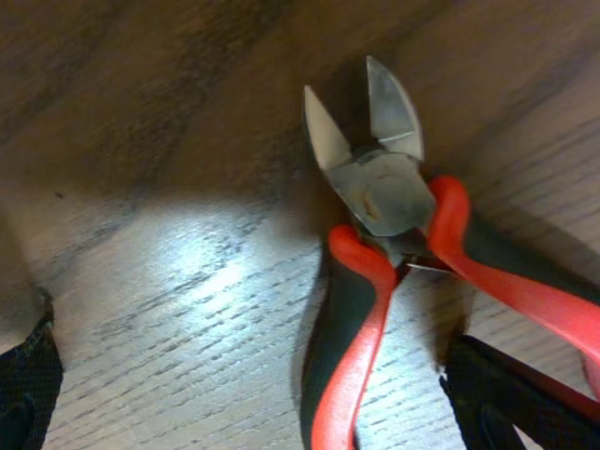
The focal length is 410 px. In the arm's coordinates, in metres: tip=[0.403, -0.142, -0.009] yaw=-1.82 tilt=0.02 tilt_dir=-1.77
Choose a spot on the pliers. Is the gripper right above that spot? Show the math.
Pliers: pixel (418, 224)
Spot straight below the gripper: (247, 362)
Error right in the image ≈ 0.028 m
Error up in the image ≈ 0.042 m
Image right, in the arm's axes = (cos(yaw), sin(yaw)) = (cos(-1.82), sin(-1.82)) = (-0.247, -0.969)
Image up, in the arm's axes = (-sin(yaw), cos(yaw)) = (0.969, -0.247)
Move = error right × image right + error up × image up = 0.028 × (-0.247, -0.969) + 0.042 × (0.969, -0.247) = (0.034, -0.038) m
Goal = tip + move = (0.403, -0.142) + (0.034, -0.038) = (0.437, -0.180) m
Length of the move = √(0.034² + (-0.038)²) = 0.051 m
Lined up (within 0.02 m)? 0.051 ≥ 0.02, so no
